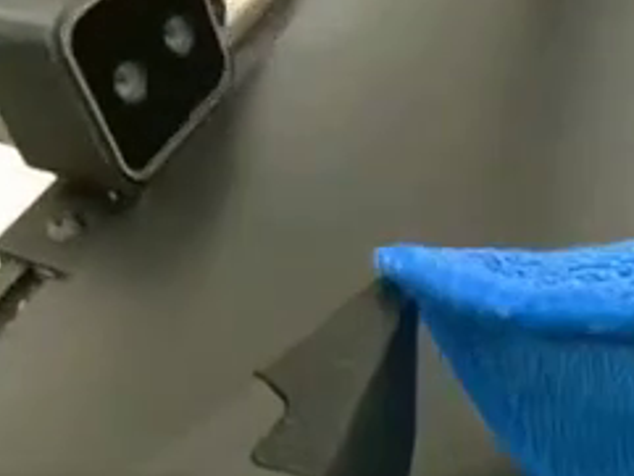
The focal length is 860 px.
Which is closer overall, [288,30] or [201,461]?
[201,461]

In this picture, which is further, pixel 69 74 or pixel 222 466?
pixel 69 74

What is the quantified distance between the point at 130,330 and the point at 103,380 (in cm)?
1.1

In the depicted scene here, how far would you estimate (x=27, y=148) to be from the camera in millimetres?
193

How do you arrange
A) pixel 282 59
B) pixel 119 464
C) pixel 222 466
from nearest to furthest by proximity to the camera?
pixel 222 466 < pixel 119 464 < pixel 282 59

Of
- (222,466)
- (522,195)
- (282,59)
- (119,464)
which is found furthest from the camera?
(282,59)

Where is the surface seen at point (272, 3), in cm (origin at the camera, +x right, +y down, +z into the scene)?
(-1.2, -6.7, 24.2)

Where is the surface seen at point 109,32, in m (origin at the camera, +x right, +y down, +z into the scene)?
(-0.041, -0.042, 0.176)

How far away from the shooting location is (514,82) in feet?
0.685

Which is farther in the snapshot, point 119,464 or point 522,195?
point 522,195

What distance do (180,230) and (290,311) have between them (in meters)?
0.035

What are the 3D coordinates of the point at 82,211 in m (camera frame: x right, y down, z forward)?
(-0.051, -0.006, 0.200)

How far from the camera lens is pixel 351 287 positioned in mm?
175

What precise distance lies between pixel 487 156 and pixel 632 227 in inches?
1.48

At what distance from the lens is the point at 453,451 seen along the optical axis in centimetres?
14.8

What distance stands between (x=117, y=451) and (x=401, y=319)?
8.6 cm

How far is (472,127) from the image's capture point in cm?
20.0

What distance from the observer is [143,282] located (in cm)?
18.3

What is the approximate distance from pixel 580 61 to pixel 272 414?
0.169m

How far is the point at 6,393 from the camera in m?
0.171

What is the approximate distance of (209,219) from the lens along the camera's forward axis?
19.2 cm

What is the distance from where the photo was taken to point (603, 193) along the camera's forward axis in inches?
7.14

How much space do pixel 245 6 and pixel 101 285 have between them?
0.302 feet
